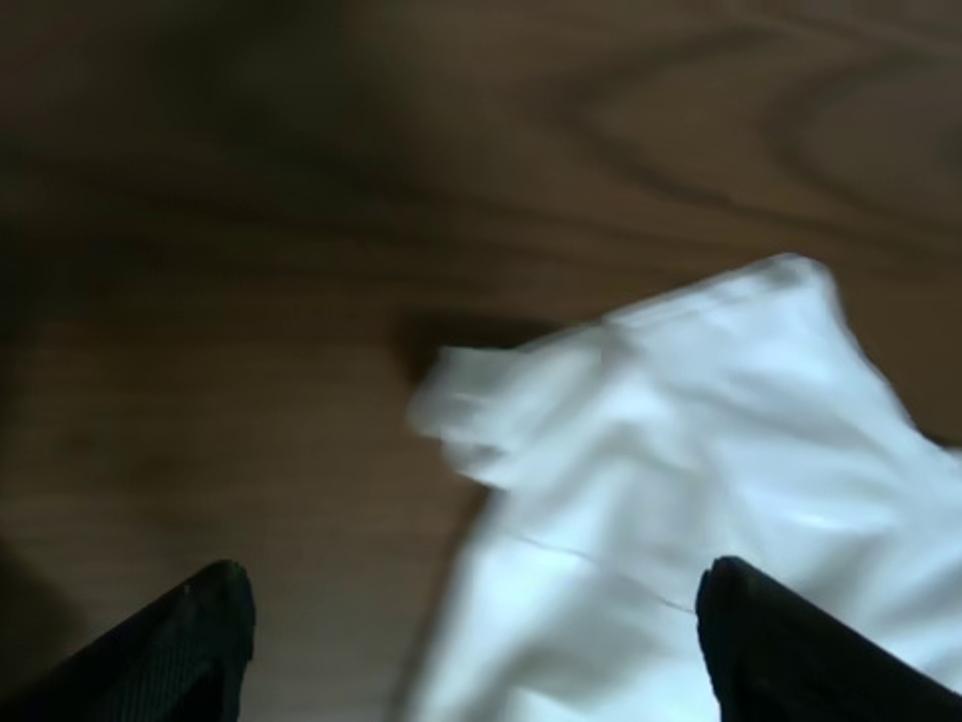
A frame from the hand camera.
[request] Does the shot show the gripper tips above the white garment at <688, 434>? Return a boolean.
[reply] False.
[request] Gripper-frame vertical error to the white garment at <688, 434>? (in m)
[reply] 0.045 m down.
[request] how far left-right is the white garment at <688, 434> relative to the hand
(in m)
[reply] 0.071 m to the right.
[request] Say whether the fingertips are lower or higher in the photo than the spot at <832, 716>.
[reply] Higher.
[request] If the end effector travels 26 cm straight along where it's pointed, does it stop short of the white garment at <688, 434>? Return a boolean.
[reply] False
